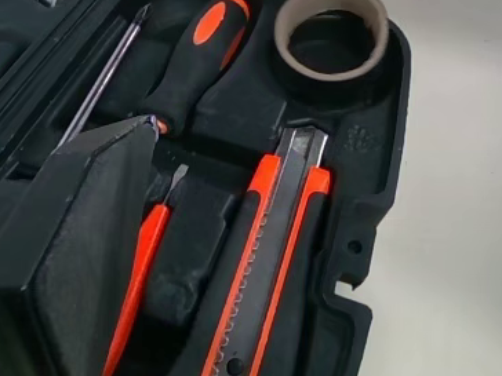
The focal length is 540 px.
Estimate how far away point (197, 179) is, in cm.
20.3
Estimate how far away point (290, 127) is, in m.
0.22
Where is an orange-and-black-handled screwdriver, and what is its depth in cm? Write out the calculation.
Position in the image: (206, 47)
Endpoints: (175, 47), (217, 76)
Size in the image = sqrt((217 - 175)**2 + (76 - 47)**2) = 51 px
Physical size ~ 2.3 cm
Depth = focal length * physical size / size in the image = 540 * 2.3 / 51 = 24.4 cm
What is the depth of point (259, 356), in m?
0.16
